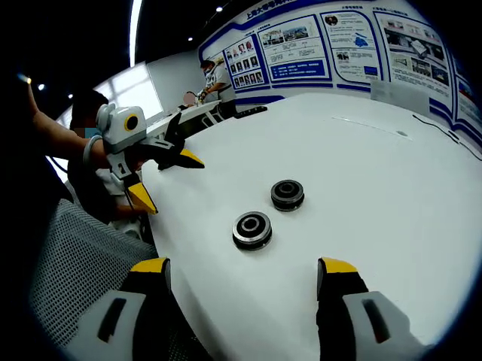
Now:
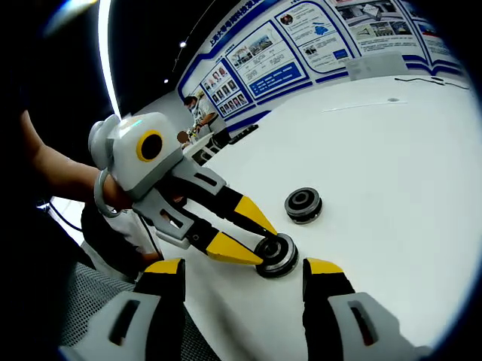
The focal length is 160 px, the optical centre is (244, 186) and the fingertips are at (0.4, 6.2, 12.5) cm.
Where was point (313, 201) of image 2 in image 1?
[297, 194]
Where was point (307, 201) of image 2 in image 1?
[292, 193]
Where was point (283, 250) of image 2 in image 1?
[260, 228]
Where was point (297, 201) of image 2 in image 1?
[282, 189]
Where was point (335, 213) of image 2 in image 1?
[313, 210]
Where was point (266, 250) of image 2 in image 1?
[245, 223]
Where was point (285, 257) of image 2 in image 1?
[260, 234]
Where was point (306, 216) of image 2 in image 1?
[287, 205]
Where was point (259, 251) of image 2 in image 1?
[238, 223]
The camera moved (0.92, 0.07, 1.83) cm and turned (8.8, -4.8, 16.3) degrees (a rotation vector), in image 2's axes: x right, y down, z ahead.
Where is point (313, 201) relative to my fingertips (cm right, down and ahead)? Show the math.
Same point in image 1: (297, 194)
Lens distortion: small
With the camera's turn undone = (297, 194) rotated by (-8.8, 4.8, -16.3) degrees = (317, 201)
Shift in x = 317 − 313 = 4 px, too small to triangulate
Depth by eye ≈ 15.9 cm
Right of the camera ≈ 7.4 cm
Down from the camera ≈ 1.6 cm
Offset = (right, down, depth) − fingertips = (7.4, 1.6, 15.9) − (0.4, 6.2, 12.5) = (7.0, -4.6, 3.4) cm
Between the fingers? no
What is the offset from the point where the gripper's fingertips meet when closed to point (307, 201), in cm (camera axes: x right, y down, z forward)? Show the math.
Same point in image 1: (292, 193)
Lens distortion: small
With the camera's turn undone = (292, 193) rotated by (-8.8, 4.8, -16.3) degrees = (311, 202)
Shift in x = 311 − 307 = 4 px, too small to triangulate
Depth by eye ≈ 16.2 cm
Right of the camera ≈ 6.8 cm
Down from the camera ≈ 1.7 cm
Offset = (right, down, depth) − fingertips = (6.8, 1.7, 16.2) − (0.4, 6.2, 12.5) = (6.4, -4.5, 3.7) cm
Between the fingers? no
